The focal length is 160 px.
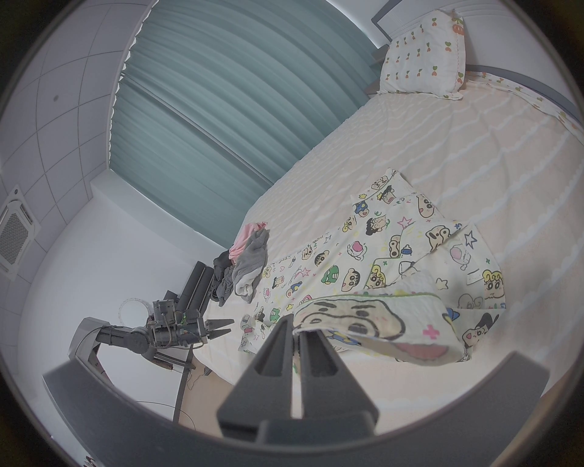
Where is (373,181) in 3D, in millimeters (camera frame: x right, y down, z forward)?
(233, -151, 405)

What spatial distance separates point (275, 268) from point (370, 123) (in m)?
0.81

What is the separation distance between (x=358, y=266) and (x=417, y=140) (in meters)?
0.40

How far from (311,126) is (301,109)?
0.19 meters

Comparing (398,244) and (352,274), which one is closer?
(398,244)

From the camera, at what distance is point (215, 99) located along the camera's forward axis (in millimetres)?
1127

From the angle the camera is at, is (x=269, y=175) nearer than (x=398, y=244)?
No

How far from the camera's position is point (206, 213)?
219.2cm

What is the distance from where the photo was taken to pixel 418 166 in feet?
0.98

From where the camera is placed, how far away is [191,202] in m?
2.04

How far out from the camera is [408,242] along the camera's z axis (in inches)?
9.08

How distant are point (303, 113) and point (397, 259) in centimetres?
150.0

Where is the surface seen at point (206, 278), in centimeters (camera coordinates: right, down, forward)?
(-134.2, 71.0, 225.2)

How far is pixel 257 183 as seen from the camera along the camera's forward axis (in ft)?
5.85

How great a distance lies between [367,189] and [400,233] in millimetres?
201

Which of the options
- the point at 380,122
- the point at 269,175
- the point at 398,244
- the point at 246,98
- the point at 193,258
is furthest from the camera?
the point at 193,258

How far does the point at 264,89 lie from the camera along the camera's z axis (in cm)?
107.6

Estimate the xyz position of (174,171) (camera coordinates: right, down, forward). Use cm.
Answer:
(-154.8, -81.9, 168.6)

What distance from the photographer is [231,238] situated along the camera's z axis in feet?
8.39

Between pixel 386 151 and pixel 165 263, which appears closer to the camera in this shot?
pixel 386 151

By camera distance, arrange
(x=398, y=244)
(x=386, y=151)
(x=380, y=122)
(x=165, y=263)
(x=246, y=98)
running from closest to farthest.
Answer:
(x=398, y=244), (x=386, y=151), (x=380, y=122), (x=246, y=98), (x=165, y=263)

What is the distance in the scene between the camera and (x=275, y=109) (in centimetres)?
120.6

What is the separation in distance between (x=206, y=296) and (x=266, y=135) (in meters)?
2.28
